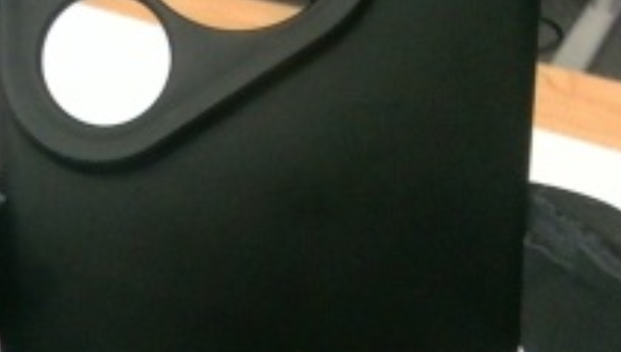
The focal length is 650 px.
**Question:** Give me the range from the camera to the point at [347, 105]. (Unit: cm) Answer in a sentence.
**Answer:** Measured from the camera, the point at [347, 105] is 8.0 cm away.

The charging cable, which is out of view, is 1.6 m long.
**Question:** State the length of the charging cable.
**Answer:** The charging cable is 1.6 m long.

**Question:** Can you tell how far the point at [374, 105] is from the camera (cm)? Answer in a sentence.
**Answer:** Looking through the camera, the point at [374, 105] is about 8.0 cm away.

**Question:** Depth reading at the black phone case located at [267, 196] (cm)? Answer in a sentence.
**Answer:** From where the picture was taken, the black phone case located at [267, 196] is about 7.9 cm away.

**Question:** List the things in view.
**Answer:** Black phone case, wood-coloured surface, white surface, dark object at right

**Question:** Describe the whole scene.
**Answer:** A matte black case-like object fills most of the view, with round openings inside a raised rim at its upper left. Light wood and a white surface show through the openings and along the right side. A dark, marked object sits at the lower right.

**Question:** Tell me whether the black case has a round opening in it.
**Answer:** Yes, it does.

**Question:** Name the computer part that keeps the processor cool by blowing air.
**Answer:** The fan

